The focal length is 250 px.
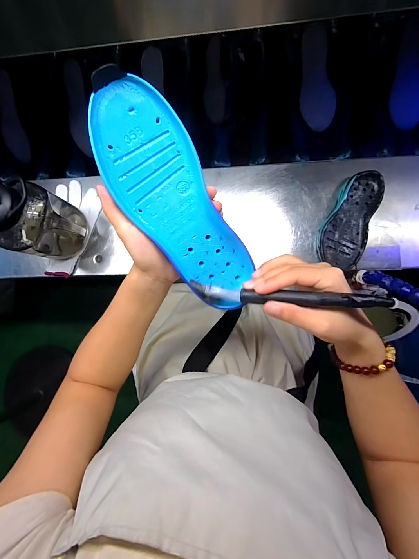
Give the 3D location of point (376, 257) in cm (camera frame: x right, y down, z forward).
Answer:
(33.7, -5.2, 53.3)

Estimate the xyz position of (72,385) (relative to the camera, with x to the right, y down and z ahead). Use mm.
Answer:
(-161, 119, 304)

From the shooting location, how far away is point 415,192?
20.93 inches

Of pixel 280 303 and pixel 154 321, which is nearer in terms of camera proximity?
pixel 280 303

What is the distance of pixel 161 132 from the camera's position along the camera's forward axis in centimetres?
21.7

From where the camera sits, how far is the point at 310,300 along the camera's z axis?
239 millimetres

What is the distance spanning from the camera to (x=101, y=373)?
30.1 centimetres

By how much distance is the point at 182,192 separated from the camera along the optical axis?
24.5 centimetres

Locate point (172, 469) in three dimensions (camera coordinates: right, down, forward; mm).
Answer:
(-27, 129, 193)

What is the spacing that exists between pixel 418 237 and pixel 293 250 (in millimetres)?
246

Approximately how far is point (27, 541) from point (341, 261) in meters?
0.546

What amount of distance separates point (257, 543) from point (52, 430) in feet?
0.646

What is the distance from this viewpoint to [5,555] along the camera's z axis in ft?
0.535

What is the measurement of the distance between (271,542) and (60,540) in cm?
12.8

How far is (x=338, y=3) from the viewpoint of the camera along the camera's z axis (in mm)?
455

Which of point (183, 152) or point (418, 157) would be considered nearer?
point (183, 152)

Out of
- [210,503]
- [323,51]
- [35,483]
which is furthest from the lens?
[323,51]

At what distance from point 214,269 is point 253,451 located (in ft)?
0.531

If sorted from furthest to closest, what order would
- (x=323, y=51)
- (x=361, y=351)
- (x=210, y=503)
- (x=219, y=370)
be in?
(x=323, y=51)
(x=219, y=370)
(x=361, y=351)
(x=210, y=503)

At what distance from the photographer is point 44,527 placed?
179 millimetres

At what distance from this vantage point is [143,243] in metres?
0.244

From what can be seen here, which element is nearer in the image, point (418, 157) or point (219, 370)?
point (219, 370)

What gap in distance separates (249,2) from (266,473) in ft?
2.541
